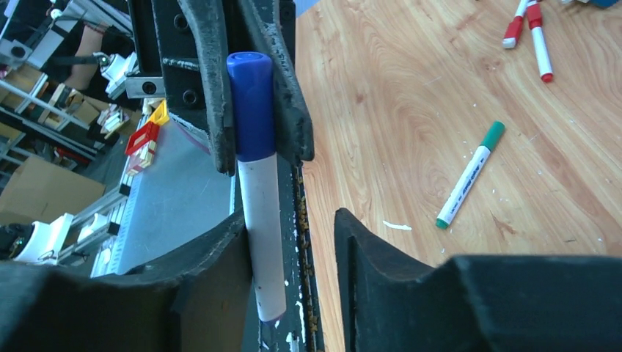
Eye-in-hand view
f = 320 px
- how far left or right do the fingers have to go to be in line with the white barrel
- 1.0 centimeters to the left
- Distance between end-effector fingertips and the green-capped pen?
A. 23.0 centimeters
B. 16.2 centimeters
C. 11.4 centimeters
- A
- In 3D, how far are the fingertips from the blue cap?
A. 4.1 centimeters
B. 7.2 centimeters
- B
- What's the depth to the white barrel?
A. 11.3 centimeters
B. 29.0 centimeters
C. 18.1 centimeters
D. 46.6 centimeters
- A
